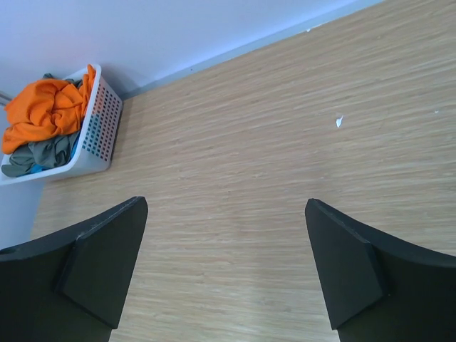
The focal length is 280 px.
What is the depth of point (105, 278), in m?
0.10
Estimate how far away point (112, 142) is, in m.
0.65
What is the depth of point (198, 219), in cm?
47.7
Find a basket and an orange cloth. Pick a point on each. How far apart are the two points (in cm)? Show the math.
Basket: at (92, 156), depth ≈ 59.3 cm
Orange cloth: at (48, 110), depth ≈ 57.9 cm
Difference across the image ≈ 13.1 cm
Depth difference = 59.3 − 57.9 = 1.4 cm
Total distance = √(difference across the image² + depth difference²) = √(13.1² + 1.4²) = 13.2 cm
